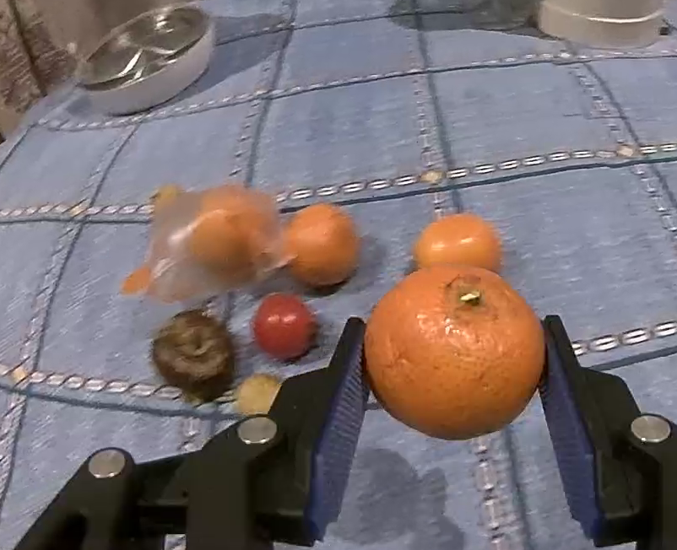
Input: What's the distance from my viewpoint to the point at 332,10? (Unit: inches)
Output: About 19.2 in.
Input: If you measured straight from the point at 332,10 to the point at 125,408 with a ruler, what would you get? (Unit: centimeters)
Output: About 42.8 cm.
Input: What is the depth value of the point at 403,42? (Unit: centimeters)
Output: About 42.3 cm.
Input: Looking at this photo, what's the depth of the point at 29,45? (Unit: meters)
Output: About 0.558 m.
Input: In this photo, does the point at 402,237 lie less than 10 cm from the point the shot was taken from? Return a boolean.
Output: False
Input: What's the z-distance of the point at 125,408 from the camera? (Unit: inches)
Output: About 9.6 in.
